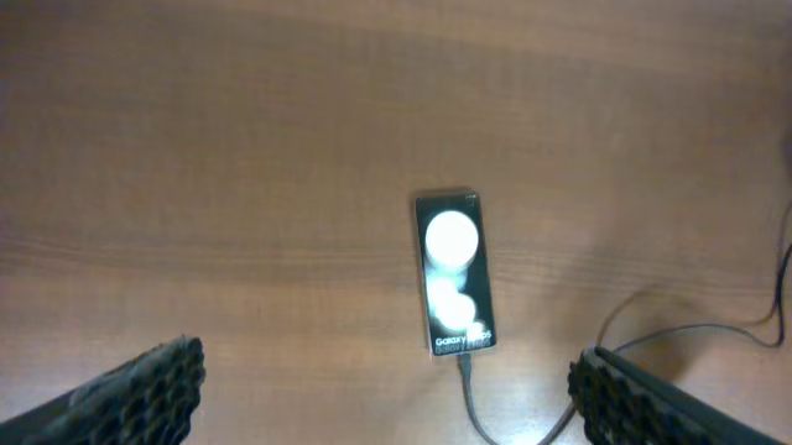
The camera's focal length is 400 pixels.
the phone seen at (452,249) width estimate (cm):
6.9
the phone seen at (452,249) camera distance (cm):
41.6
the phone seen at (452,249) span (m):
0.165
